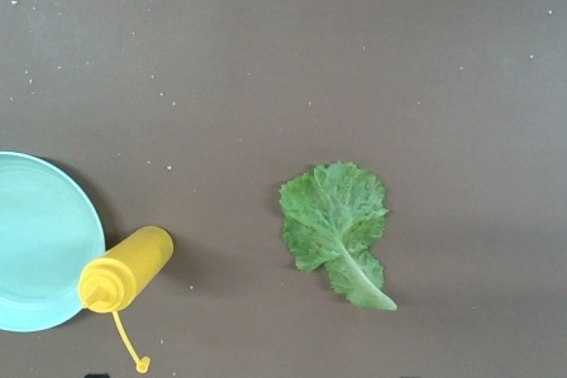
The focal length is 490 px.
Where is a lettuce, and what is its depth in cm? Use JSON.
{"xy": [332, 205], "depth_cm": 51.7}
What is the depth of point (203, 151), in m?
0.521
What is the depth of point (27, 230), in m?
0.535
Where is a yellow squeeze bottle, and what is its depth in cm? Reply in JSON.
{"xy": [118, 274], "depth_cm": 39.6}
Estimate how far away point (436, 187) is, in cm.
52.6
